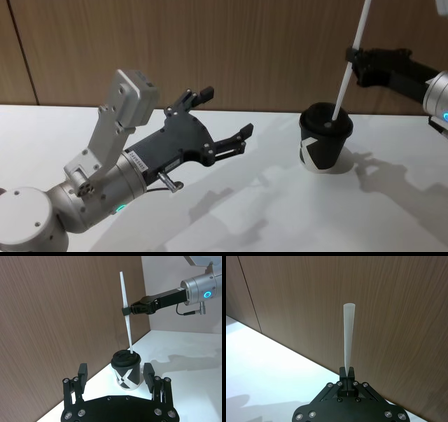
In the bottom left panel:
### Estimate depth: the cup @ (126, 370). Answer in mm.
379 mm

### Tell me if the point at (78, 290) is beyond 180 mm from the camera. Answer yes or no.
Yes

### How much distance separates the camera from the point at (68, 363)? Answer in mm.
448 mm

